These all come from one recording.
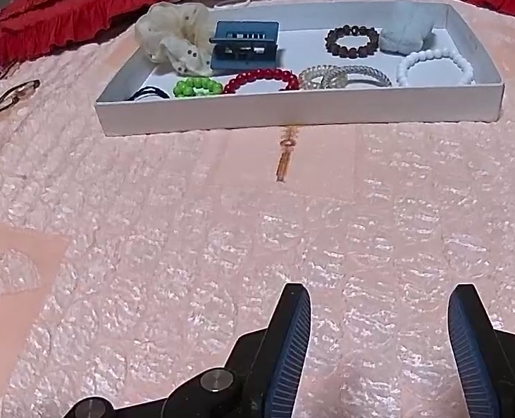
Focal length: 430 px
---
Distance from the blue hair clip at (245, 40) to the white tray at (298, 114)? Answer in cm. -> I get 12.1 centimetres.
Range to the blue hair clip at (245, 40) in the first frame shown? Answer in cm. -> Approximately 39.5 centimetres.
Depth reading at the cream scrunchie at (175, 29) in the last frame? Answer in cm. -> Roughly 42.4 centimetres from the viewpoint.
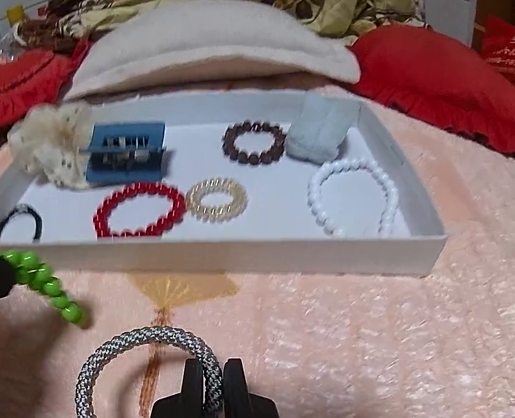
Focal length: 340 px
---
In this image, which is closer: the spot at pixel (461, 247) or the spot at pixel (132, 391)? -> The spot at pixel (132, 391) is in front.
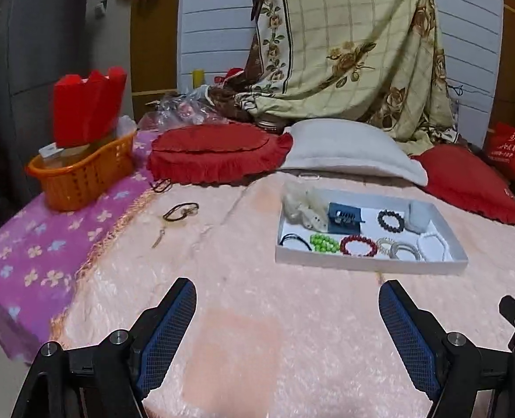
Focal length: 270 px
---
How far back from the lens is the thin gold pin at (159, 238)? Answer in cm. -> It's about 46.4 centimetres away.
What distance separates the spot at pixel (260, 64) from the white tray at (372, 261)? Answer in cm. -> Somewhere around 105.9 centimetres.
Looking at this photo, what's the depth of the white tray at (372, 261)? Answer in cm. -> 38.4 centimetres or so.
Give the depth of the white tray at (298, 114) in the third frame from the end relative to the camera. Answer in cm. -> I'd estimate 32.5 centimetres.
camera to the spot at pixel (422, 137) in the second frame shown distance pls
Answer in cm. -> 35.2 centimetres or so.
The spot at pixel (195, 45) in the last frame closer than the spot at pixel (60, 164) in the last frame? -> nope
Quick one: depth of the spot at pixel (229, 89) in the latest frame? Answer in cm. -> I'd estimate 119.0 centimetres.
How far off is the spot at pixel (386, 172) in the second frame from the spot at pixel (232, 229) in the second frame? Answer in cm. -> Somewhere around 14.7 centimetres.
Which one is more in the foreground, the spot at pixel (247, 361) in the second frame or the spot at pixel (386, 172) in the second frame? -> The closer one is the spot at pixel (247, 361) in the second frame.
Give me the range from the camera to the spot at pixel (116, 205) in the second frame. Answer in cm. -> It's about 23.9 centimetres away.
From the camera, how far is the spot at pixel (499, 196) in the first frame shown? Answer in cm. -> 24.1 centimetres, roughly.
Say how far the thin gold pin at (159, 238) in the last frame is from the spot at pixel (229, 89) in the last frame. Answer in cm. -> Best guess: 95.0 centimetres.
